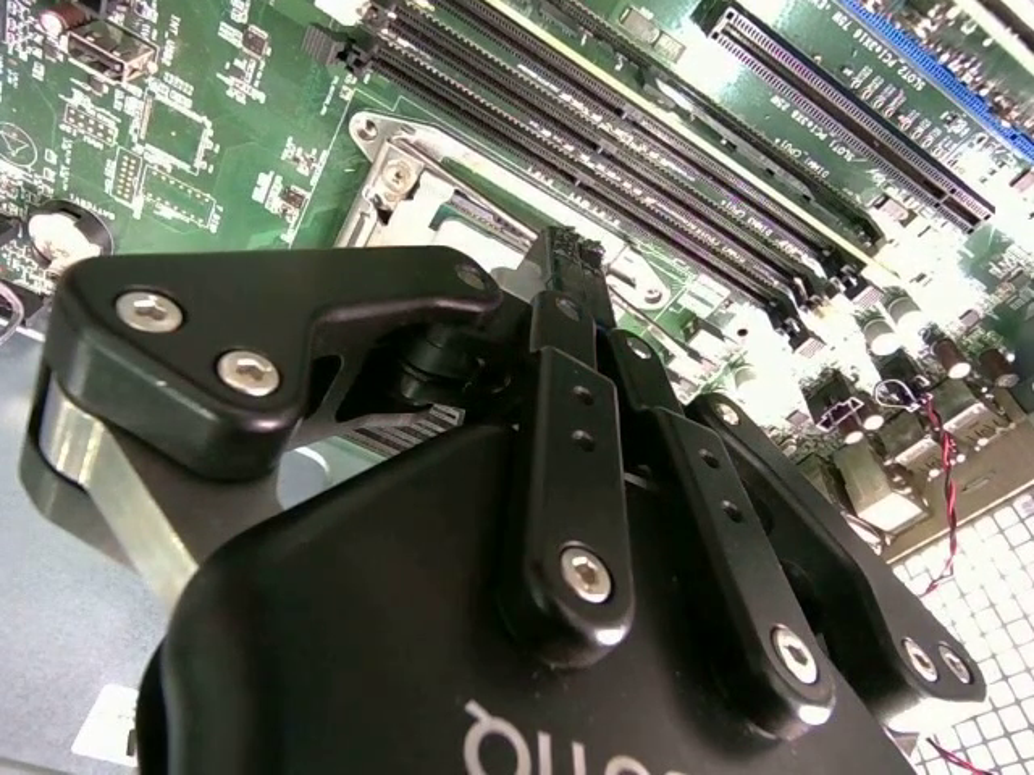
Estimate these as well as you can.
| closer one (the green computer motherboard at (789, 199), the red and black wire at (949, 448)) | green computer motherboard |
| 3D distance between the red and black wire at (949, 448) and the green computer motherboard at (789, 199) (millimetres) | 107 |
